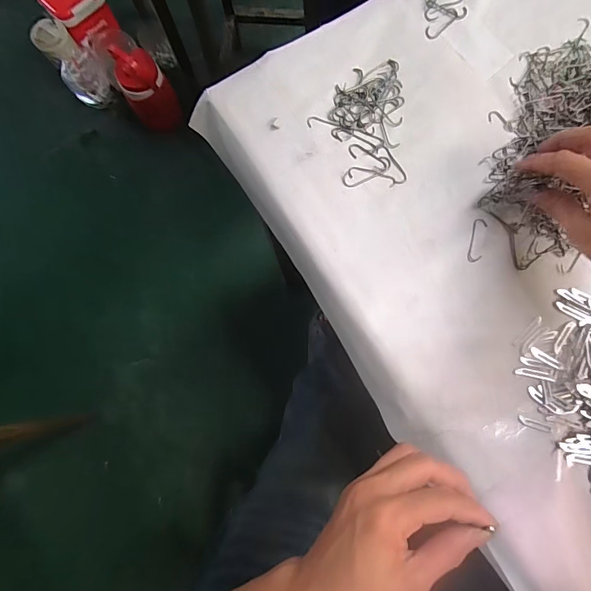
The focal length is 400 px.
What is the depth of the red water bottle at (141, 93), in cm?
112.7
